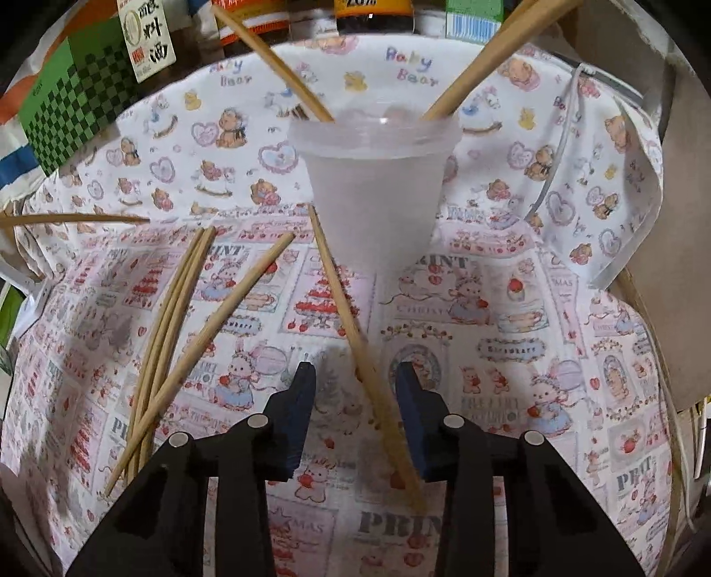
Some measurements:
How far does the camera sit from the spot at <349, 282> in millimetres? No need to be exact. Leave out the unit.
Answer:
179
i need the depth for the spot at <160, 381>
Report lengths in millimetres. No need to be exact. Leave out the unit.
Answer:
139
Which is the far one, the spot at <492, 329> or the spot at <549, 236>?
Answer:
spot at <549, 236>
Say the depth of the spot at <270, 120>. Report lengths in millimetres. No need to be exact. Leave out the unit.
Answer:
172
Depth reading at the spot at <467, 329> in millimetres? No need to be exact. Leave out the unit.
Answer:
152
